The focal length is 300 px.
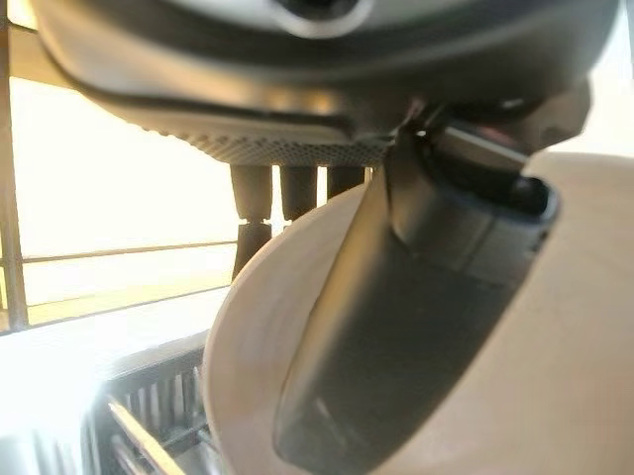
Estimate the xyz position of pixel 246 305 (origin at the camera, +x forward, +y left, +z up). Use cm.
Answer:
(11.1, 3.1, -2.0)

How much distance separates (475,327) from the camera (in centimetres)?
6.8

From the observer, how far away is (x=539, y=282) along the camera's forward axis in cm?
13.8

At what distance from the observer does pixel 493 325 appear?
0.07 meters

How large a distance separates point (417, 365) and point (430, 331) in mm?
10

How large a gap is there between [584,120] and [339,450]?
0.343 ft

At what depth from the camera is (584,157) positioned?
10.3 cm

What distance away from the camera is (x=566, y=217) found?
0.373 feet

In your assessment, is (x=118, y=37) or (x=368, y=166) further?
(x=368, y=166)

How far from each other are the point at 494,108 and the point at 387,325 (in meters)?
0.05

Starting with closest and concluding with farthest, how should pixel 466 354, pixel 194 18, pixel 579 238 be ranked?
pixel 194 18 < pixel 466 354 < pixel 579 238

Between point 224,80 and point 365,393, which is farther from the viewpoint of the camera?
point 365,393

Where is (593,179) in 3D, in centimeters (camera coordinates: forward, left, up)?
(10.5, -9.1, 2.5)

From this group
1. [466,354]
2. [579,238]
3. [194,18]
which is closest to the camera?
[194,18]

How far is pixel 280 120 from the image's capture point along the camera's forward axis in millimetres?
64

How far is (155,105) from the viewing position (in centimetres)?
5.8

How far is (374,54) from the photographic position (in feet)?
0.16

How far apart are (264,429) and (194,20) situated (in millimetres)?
144

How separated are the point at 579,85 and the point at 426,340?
59mm

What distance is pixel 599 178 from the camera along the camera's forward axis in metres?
0.11

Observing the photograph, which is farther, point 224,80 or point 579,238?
point 579,238

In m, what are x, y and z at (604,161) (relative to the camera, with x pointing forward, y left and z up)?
(0.100, -0.091, 0.030)

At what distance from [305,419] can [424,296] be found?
53mm
